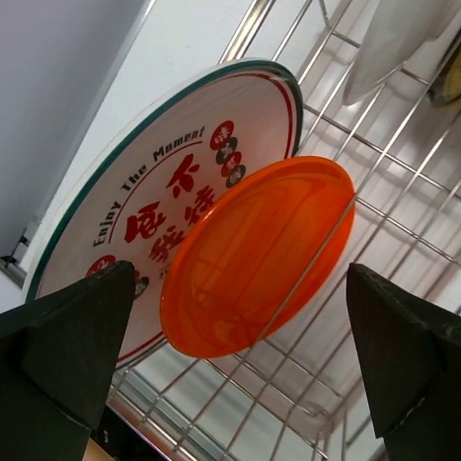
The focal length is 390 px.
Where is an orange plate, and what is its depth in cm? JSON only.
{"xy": [238, 264], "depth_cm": 23.6}
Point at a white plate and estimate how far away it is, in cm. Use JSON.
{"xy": [227, 124], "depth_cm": 20.9}
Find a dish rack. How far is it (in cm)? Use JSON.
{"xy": [438, 228], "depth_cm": 29.0}
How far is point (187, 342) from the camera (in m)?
0.226
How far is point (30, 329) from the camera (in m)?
0.082
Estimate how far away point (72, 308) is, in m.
0.100
